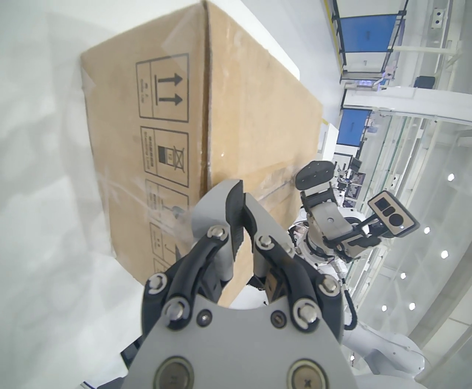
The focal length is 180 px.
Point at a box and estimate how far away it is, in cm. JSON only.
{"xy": [189, 105], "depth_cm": 9.2}
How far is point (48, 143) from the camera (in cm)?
15.1
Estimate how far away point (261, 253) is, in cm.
8.1
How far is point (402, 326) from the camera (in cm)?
448.9
